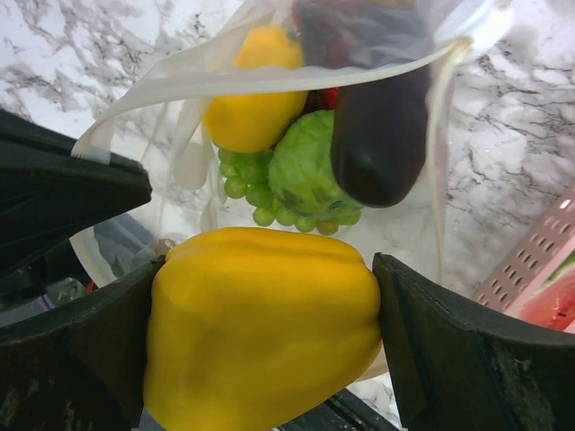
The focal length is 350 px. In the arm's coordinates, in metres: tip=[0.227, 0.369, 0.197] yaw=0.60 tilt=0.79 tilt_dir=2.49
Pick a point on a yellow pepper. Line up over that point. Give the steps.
Yellow pepper: at (262, 328)
Spot straight below the gripper: (276, 264)
Error right in the image ≈ 0.011 m (measured parallel to the ground, though from here the point appears left of the landing spot)
Error up in the image ≈ -0.009 m
Image right, in the arm's axes = (cos(yaw), sin(yaw)) = (cos(0.60), sin(0.60)) = (0.825, 0.565)
Image up, in the arm's axes = (-sin(yaw), cos(yaw)) = (-0.565, 0.825)
Move = error right × image right + error up × image up = 0.011 × (0.825, 0.565) + (-0.009) × (-0.565, 0.825) = (0.014, -0.001) m
Target = tip + move = (0.227, 0.369) + (0.014, -0.001) = (0.241, 0.368) m
Length of the move = √(0.014² + (-0.001)²) = 0.014 m
Lined up to begin with (within 0.02 m)? 0.014 < 0.02, so yes
